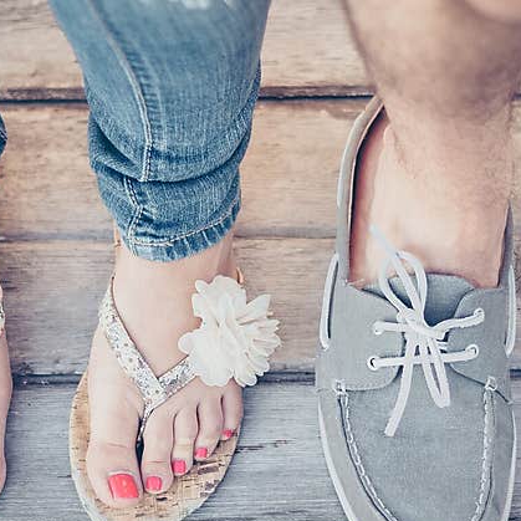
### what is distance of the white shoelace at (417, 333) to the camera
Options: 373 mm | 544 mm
544 mm

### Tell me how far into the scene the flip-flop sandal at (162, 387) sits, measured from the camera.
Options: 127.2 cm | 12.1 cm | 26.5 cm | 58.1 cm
58.1 cm

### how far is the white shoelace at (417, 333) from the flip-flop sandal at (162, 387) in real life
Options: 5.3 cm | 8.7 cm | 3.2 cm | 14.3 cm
14.3 cm

